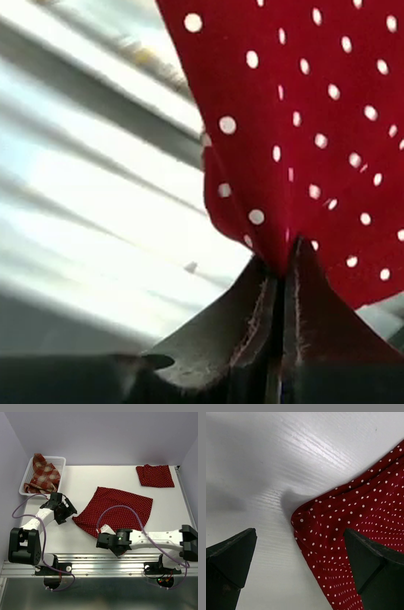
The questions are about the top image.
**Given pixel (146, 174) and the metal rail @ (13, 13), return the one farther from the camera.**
pixel (146, 174)

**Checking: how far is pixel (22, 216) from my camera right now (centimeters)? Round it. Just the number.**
24

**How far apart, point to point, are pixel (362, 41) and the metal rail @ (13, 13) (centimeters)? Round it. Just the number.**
11

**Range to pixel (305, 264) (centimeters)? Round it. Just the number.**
12

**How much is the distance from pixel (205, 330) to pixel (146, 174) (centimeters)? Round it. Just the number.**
15

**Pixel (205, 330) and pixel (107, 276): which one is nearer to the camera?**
pixel (205, 330)

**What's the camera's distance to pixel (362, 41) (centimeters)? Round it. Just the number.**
16

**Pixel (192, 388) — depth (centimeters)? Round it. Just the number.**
4

